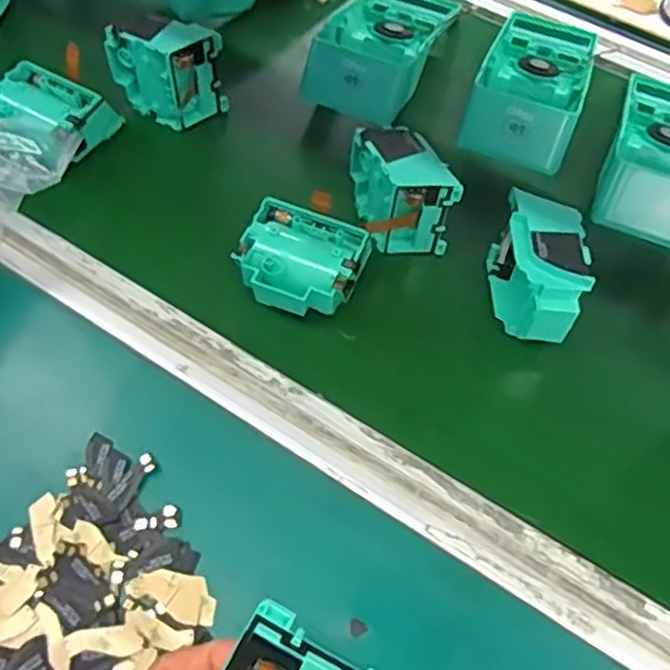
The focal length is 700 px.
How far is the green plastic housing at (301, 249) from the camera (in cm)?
45.7
